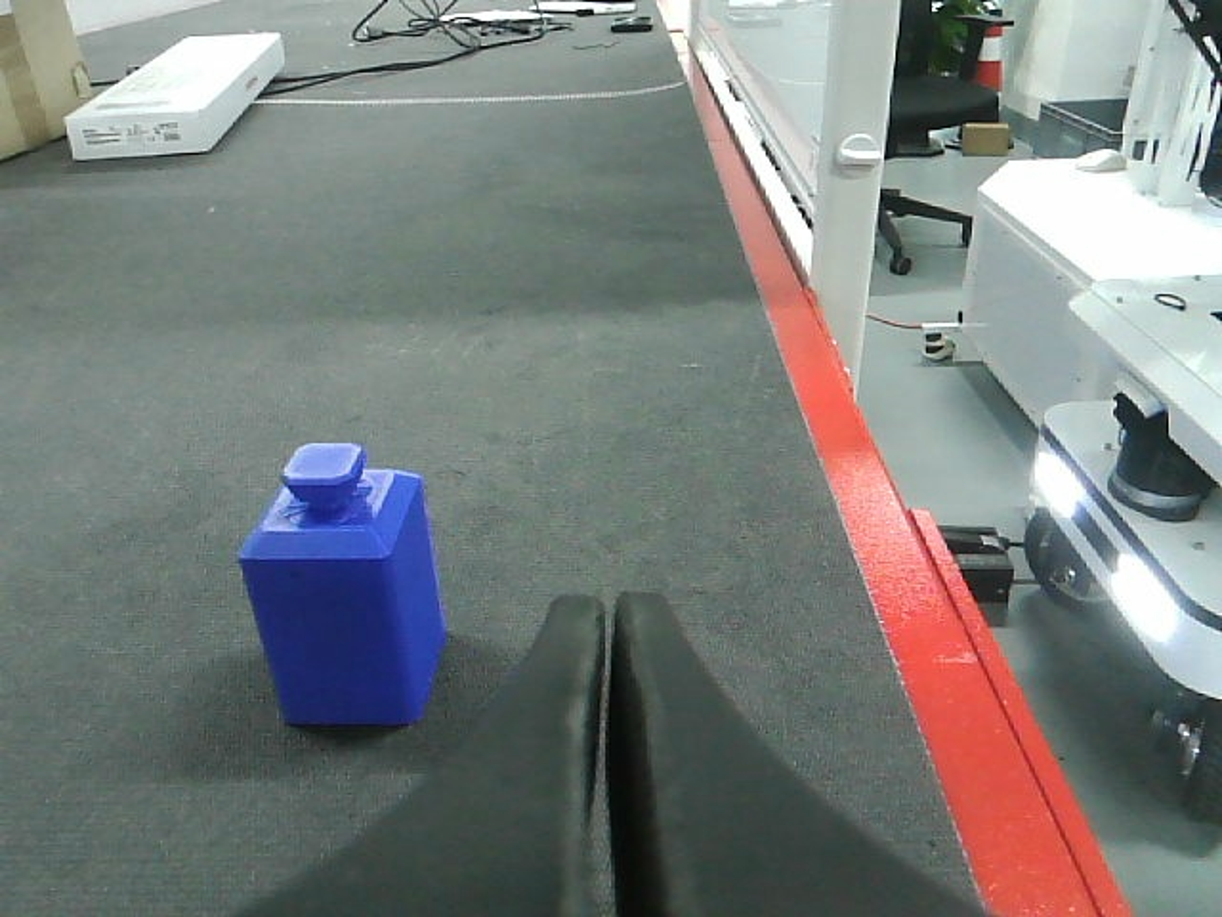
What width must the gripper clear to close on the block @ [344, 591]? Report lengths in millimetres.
59 mm
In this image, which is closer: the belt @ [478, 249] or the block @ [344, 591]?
the block
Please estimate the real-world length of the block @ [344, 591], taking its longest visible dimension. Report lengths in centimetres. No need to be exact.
9 cm
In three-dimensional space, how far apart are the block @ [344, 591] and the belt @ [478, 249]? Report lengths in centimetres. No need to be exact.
49 cm
